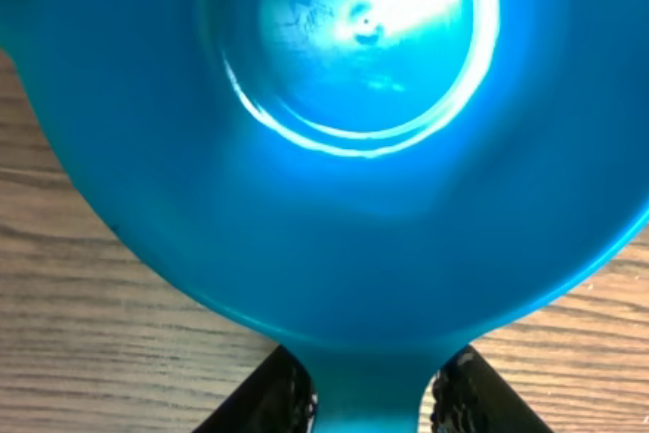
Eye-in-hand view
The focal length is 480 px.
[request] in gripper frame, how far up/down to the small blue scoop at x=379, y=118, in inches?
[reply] 1.6 in up
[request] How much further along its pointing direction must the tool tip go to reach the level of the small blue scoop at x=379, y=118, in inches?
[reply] 1.2 in
